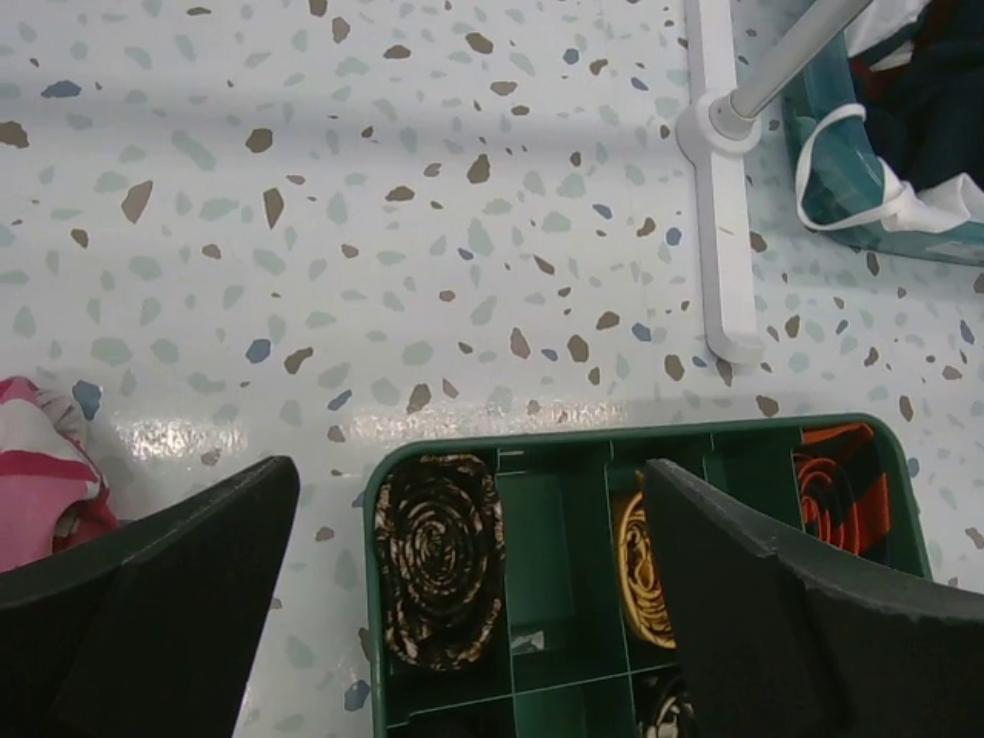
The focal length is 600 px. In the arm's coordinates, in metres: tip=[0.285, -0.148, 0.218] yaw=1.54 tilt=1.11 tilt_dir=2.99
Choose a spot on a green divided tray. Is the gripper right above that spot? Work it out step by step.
Green divided tray: pixel (572, 660)
Going straight down, the gripper lands at: (405, 499)
Offset right in the picture ≈ 0.096 m
Offset up in the picture ≈ -0.081 m
Picture right, in the arm's axes = (cos(yaw), sin(yaw)) = (cos(1.54), sin(1.54)) = (0.031, 1.000)
Picture up, in the arm's axes = (-sin(yaw), cos(yaw)) = (-1.000, 0.031)
Move = offset right × picture right + offset up × picture up = 0.096 × (0.031, 1.000) + (-0.081) × (-1.000, 0.031) = (0.084, 0.093) m
Goal = tip + move = (0.285, -0.148) + (0.084, 0.093) = (0.369, -0.055) m
Distance to move = √(0.084² + 0.093²) = 0.125 m
Lined up (within 0.02 m)? 0.125 ≥ 0.02, so no
